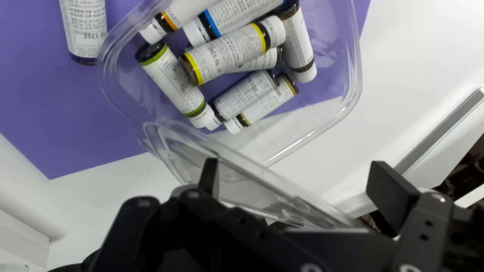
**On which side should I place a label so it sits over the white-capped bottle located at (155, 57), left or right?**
Left

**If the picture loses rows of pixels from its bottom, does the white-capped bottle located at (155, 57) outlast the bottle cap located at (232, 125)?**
Yes

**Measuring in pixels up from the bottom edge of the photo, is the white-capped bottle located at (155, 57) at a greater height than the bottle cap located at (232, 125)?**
Yes

